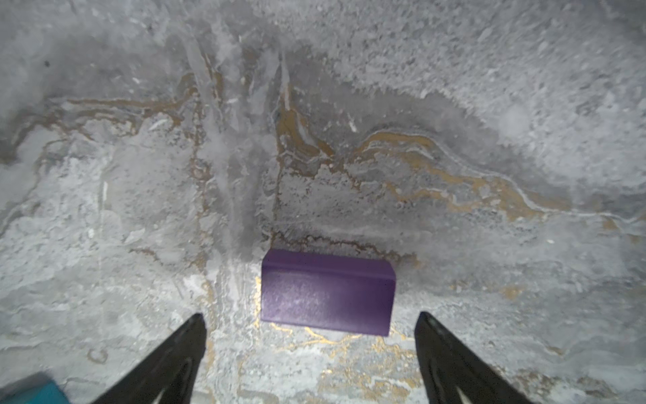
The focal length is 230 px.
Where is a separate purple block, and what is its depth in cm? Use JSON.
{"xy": [327, 292], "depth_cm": 10.2}
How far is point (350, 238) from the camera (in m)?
0.12
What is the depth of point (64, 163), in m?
0.12
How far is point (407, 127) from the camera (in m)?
0.10
